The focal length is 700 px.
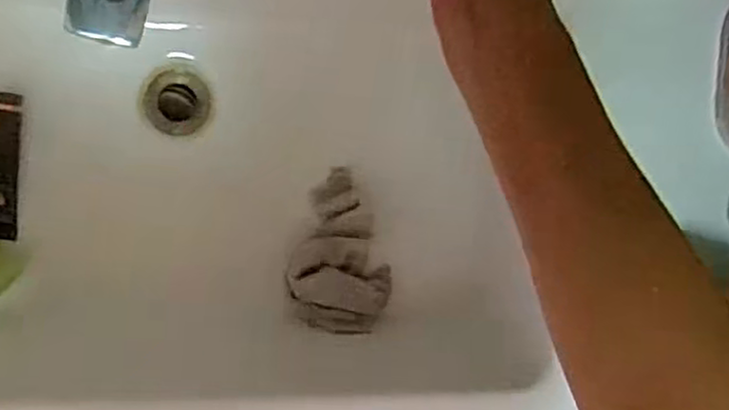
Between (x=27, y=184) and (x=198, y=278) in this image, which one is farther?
(x=198, y=278)

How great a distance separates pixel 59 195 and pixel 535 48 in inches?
18.12

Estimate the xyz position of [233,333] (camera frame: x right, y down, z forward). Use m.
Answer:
(-0.131, 0.127, 0.688)

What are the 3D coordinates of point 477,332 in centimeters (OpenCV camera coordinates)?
(10.0, 11.4, 63.6)

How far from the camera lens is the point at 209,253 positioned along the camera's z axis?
675mm

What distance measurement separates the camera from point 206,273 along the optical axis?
67.6 cm

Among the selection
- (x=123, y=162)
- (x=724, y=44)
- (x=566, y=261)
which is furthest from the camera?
(x=123, y=162)

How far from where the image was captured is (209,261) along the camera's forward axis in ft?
2.217

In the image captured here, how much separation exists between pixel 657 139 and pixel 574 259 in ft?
1.154

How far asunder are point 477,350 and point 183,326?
281 mm

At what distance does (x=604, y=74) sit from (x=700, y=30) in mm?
93

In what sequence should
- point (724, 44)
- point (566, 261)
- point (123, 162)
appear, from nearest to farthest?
point (566, 261) < point (724, 44) < point (123, 162)

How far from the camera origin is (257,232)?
67.9 cm

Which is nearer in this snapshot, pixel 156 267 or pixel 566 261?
pixel 566 261

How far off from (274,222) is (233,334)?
0.390 feet

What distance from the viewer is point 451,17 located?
33.9 cm

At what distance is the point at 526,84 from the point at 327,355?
1.431 ft

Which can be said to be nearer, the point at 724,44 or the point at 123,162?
the point at 724,44

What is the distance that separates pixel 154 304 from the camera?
66.6cm

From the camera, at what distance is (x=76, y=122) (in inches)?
23.84

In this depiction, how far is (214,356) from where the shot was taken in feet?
2.255

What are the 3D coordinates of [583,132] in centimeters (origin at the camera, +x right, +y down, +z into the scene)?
(9.6, -3.2, 31.8)

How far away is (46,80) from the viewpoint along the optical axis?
58.4 centimetres
